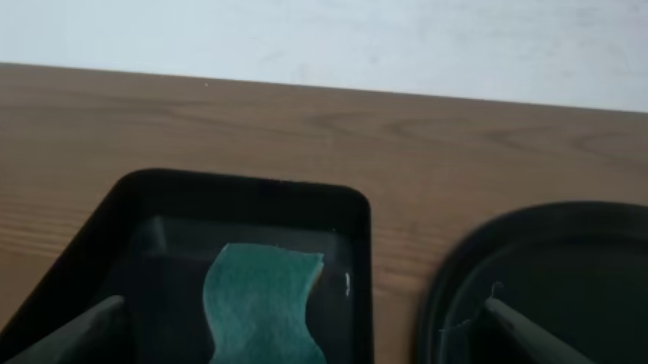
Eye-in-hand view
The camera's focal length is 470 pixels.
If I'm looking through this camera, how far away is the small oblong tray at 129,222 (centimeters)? 35 cm.
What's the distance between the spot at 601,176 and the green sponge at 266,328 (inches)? 15 in.
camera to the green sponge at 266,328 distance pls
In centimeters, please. 26 cm.
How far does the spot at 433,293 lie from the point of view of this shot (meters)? 0.31 m.
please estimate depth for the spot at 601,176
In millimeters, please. 466 mm.
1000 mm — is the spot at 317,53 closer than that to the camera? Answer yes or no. Yes.
